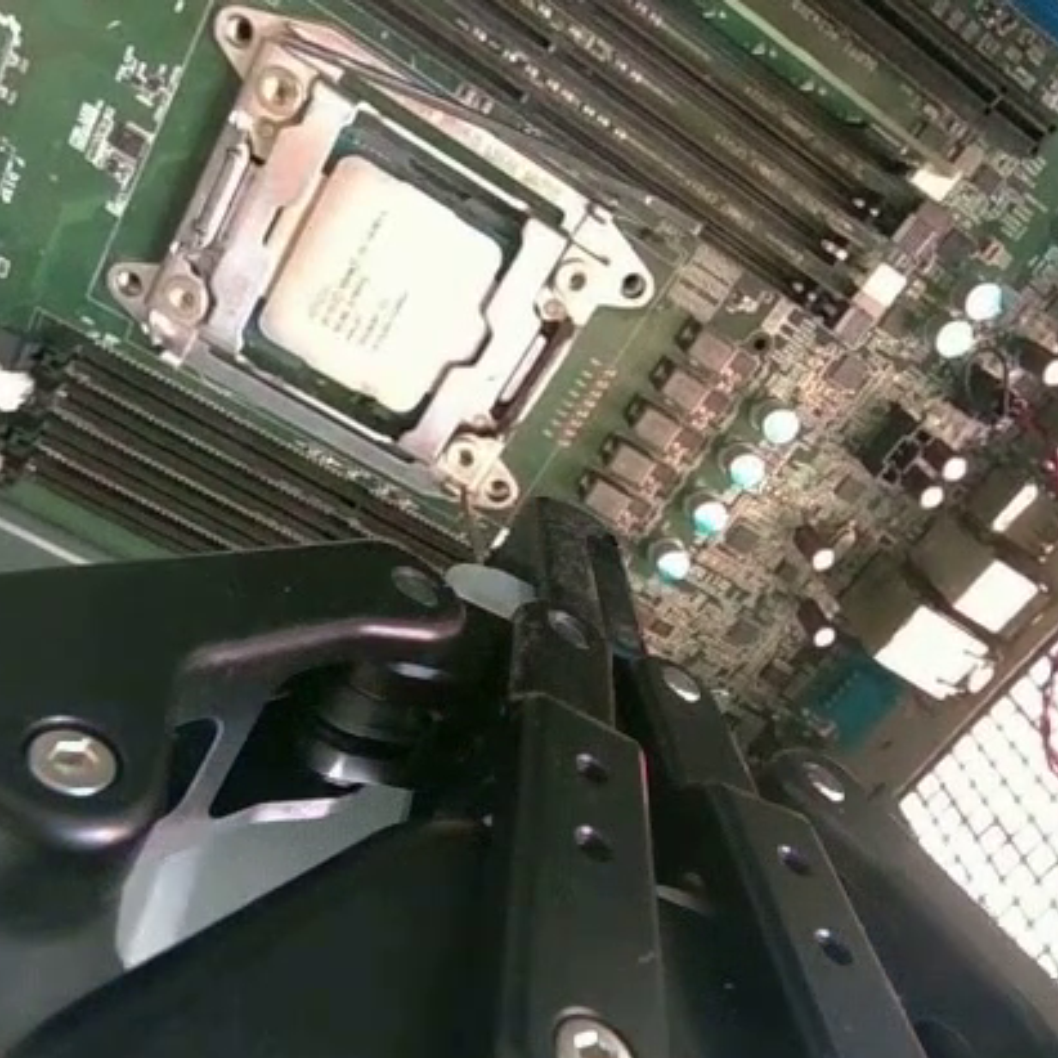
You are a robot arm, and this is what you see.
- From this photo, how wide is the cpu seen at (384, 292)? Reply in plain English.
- Just about 4.5 cm.
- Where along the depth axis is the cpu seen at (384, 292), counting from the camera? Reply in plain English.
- Approximately 21.9 cm.
